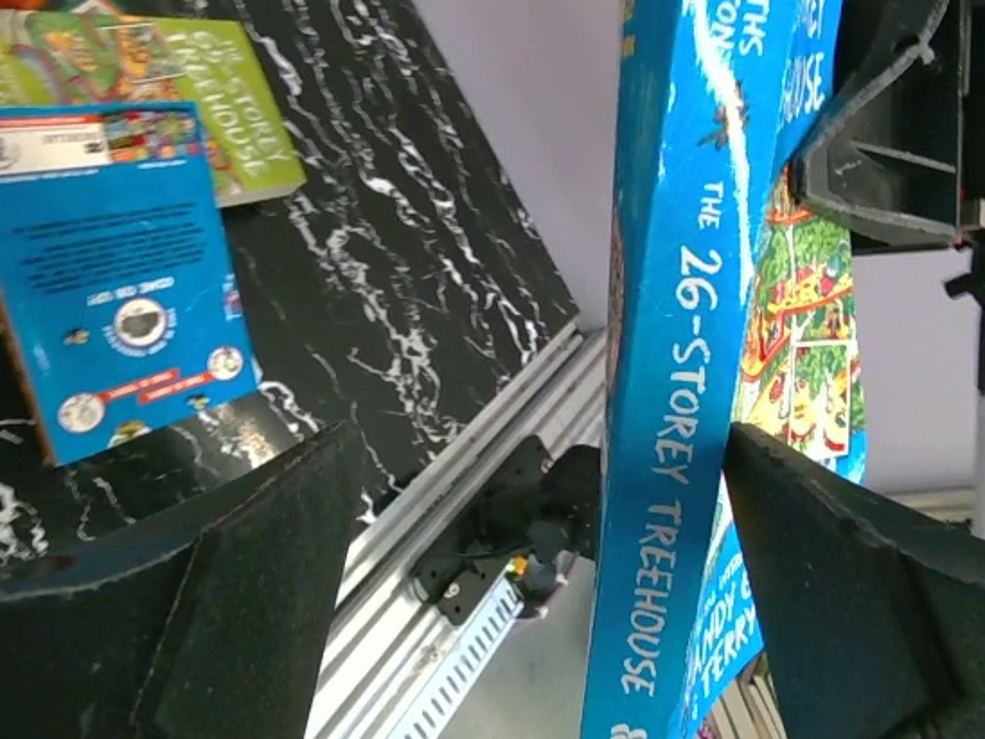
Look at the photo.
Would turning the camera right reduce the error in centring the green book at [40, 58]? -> No.
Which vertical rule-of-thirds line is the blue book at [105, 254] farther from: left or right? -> Right.
